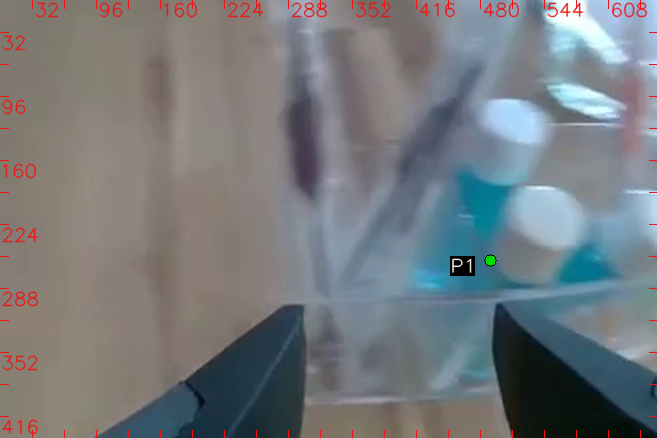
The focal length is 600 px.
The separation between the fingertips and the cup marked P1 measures 0.088 m.
